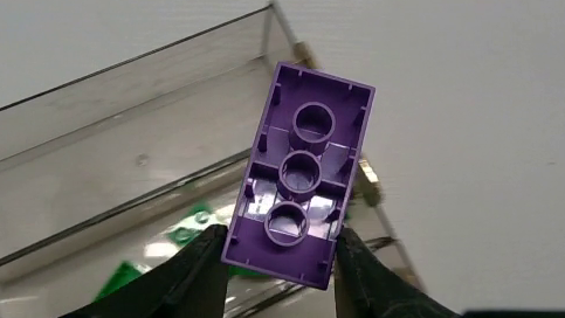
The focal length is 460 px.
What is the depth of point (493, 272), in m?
0.330
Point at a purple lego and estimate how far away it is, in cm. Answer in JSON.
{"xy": [300, 174], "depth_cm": 13.7}
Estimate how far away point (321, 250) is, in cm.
13.3
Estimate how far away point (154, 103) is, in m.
0.318
